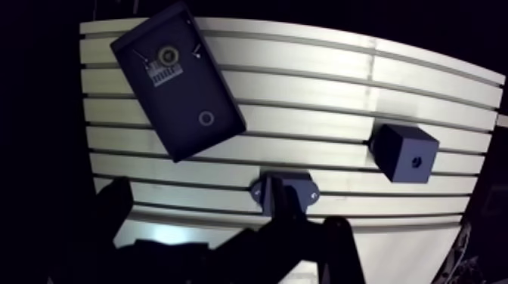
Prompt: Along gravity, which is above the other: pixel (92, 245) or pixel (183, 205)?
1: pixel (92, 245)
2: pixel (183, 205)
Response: 1

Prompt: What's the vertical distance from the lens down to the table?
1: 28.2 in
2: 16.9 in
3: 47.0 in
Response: 2

